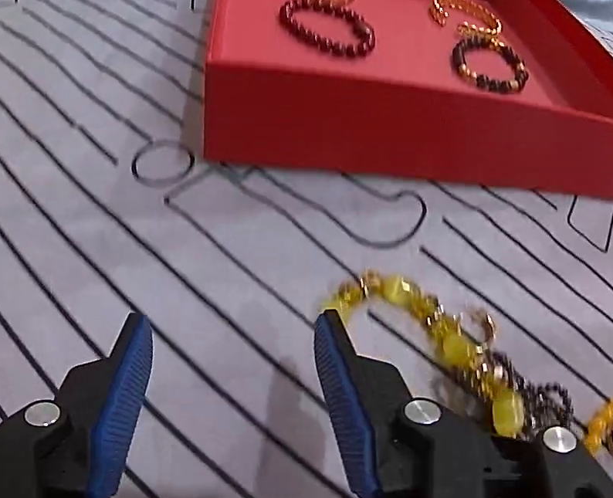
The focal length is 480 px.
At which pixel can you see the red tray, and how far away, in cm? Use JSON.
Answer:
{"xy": [424, 141], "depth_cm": 18.3}

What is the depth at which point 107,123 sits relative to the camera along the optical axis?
0.630ft

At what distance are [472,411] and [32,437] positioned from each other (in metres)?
0.134

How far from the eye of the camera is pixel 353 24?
0.281m

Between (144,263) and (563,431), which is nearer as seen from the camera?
(563,431)

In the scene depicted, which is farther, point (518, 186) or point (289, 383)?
point (518, 186)

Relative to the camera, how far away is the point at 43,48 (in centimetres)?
21.6

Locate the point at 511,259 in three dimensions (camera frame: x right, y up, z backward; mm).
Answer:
(88, -6, -191)

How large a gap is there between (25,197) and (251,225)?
0.090 m

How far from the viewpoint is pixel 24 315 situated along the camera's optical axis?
135mm

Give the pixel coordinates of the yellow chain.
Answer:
[424,323]

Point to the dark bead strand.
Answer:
(539, 404)

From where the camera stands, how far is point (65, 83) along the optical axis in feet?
0.665

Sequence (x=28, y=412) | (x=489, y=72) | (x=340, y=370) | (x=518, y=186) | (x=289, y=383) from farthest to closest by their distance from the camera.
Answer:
(x=489, y=72)
(x=518, y=186)
(x=289, y=383)
(x=340, y=370)
(x=28, y=412)

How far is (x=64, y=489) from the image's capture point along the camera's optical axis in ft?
0.199

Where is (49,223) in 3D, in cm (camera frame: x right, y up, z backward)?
(-9.5, 0.8, -15.7)

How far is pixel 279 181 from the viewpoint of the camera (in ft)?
0.623

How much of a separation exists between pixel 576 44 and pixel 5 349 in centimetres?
35.8

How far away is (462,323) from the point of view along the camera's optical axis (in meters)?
0.169

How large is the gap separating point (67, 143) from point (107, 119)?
2.3 centimetres
